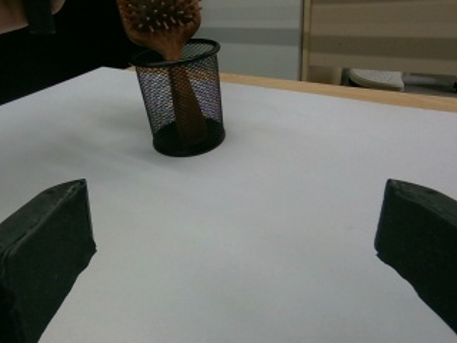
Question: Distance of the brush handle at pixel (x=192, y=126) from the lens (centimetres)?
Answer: 30.9 centimetres

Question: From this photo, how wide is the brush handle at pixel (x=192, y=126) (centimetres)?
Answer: 2.3 centimetres

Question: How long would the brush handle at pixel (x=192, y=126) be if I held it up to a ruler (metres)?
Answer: 0.078 metres

